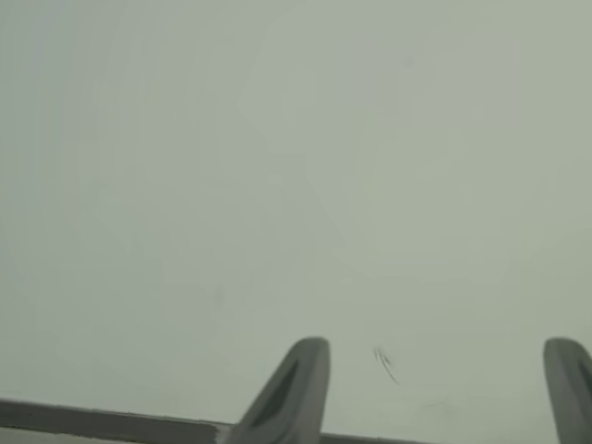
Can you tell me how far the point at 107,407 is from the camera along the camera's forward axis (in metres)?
0.743

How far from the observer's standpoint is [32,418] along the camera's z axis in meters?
0.744

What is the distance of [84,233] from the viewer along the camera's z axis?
0.643m

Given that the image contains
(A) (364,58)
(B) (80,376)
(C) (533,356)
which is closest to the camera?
(A) (364,58)

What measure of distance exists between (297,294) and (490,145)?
0.268 metres

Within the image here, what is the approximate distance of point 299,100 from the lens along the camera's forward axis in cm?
53.8

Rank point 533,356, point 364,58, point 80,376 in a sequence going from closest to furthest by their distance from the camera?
point 364,58
point 533,356
point 80,376

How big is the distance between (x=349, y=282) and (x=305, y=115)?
18.5 centimetres

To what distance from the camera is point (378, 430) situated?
690 millimetres

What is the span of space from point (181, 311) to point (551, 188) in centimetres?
43.0

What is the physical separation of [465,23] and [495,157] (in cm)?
12.7

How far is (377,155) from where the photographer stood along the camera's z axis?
54.3 centimetres

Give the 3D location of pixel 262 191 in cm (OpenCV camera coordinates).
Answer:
(-3.1, -2.9, 58.3)

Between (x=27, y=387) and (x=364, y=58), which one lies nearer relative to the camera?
(x=364, y=58)

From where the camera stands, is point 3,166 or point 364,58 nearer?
point 364,58

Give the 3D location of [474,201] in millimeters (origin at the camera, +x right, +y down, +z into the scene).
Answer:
(180, -23, 540)

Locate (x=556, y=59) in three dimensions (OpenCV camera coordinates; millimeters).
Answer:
(234, -152, 469)

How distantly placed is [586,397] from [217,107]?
511 millimetres

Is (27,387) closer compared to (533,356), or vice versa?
(533,356)

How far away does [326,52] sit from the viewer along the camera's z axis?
1.691ft

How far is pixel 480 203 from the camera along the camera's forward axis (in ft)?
1.767

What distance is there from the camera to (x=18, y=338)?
719mm

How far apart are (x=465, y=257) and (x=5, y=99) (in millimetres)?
468
